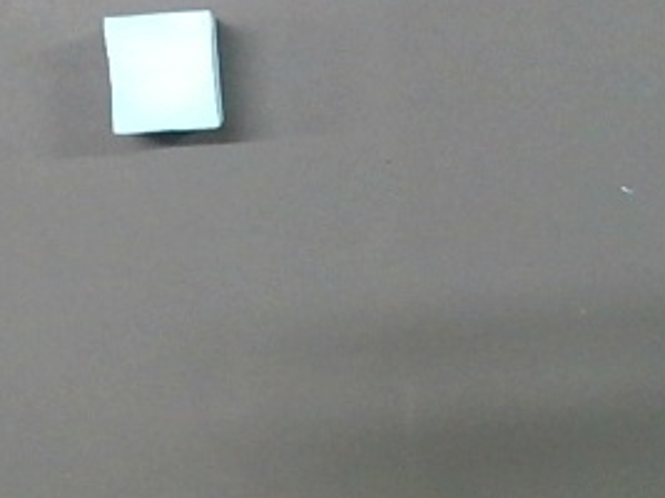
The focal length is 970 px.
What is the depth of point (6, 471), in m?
0.62
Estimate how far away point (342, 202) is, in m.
0.59
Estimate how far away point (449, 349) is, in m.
0.60
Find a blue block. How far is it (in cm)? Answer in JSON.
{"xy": [163, 73], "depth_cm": 51.8}
